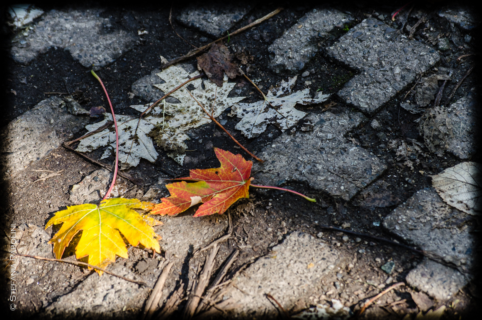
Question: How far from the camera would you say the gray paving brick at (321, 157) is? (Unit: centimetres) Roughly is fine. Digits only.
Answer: 32

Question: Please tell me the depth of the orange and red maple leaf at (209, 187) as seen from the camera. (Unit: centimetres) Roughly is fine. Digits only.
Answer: 29

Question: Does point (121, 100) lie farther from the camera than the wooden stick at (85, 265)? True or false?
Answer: True.

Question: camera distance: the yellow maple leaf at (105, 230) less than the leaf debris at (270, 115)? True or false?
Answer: True.

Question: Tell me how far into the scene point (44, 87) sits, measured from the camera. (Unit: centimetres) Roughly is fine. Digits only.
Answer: 40

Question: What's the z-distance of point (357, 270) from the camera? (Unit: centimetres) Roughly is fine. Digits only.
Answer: 26

